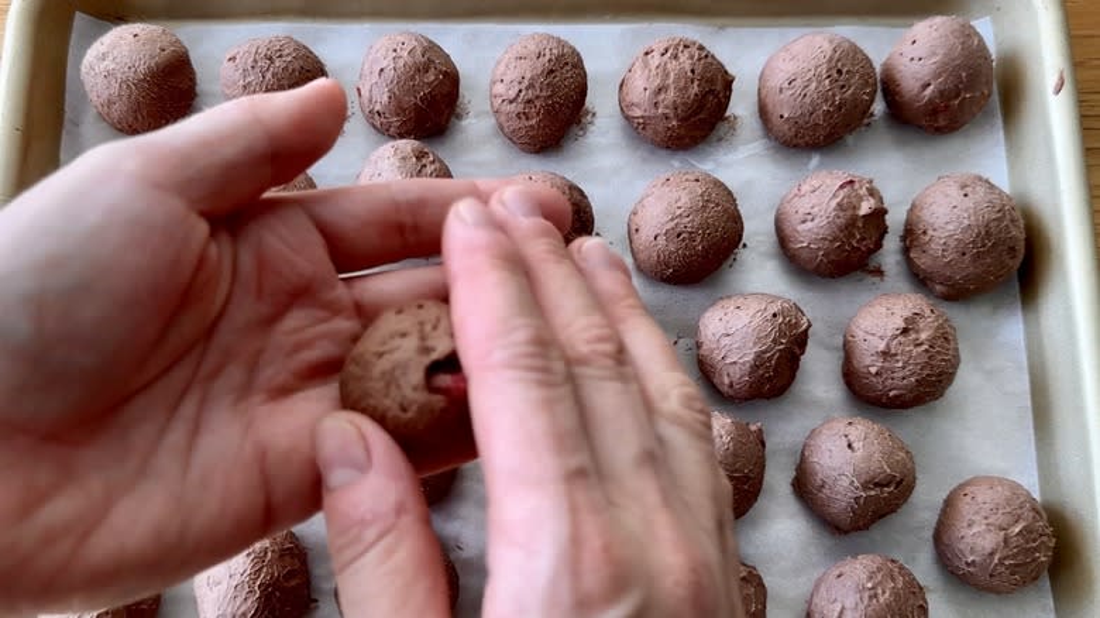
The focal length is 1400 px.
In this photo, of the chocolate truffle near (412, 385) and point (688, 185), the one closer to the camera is the chocolate truffle near (412, 385).
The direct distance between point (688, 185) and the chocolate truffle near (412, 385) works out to 14.1cm.
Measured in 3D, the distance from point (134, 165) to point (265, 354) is 5.0cm.
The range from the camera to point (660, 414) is 26.5cm.
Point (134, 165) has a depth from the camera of 28.0cm.
